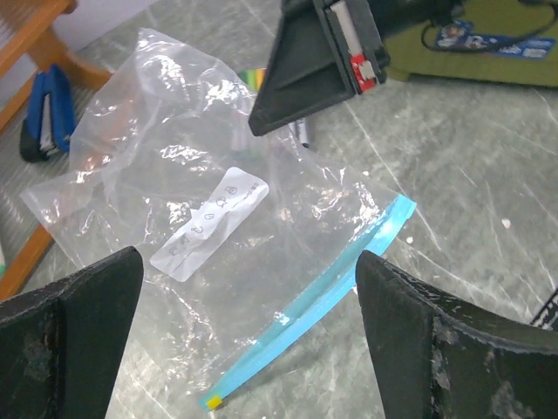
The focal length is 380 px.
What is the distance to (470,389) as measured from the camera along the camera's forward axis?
0.067 meters

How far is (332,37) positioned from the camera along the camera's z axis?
21.5 centimetres

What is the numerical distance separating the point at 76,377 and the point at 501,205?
451 millimetres

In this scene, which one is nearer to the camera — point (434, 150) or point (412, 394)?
point (412, 394)

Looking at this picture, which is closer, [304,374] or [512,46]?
[304,374]

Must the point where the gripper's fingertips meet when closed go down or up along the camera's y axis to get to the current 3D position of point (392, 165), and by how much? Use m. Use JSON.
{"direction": "up", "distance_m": 0.071}

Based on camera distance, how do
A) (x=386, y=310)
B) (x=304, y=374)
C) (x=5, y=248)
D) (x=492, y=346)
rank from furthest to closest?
(x=5, y=248) → (x=304, y=374) → (x=386, y=310) → (x=492, y=346)

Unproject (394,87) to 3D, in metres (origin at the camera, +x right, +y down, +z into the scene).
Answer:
(0.155, -0.164, 0.515)

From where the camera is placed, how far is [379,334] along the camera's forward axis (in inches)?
4.58

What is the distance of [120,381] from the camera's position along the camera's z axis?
1.186ft

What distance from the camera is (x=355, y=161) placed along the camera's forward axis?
18.32 inches

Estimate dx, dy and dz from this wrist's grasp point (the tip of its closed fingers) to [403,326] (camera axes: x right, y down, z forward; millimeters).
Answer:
(45, 12, -50)

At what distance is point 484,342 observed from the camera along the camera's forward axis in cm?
6.5

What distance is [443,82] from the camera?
1.684ft

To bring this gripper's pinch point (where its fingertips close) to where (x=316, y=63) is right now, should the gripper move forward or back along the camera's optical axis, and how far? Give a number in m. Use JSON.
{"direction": "forward", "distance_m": 0.084}

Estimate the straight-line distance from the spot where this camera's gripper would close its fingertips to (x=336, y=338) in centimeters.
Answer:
25.7

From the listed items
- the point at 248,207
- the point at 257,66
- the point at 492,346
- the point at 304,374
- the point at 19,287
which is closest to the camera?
the point at 492,346

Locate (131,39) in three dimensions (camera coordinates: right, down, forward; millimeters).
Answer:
(-237, -272, 590)

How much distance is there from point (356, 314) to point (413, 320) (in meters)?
0.303

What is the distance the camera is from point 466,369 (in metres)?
0.068

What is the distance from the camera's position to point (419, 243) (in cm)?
41.2

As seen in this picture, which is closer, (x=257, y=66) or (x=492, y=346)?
(x=492, y=346)

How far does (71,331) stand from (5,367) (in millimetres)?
23

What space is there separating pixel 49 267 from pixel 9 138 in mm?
212

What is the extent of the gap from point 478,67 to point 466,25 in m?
0.069

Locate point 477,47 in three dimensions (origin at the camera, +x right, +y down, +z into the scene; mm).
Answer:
(225, -184, 436)

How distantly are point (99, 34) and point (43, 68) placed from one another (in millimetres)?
122
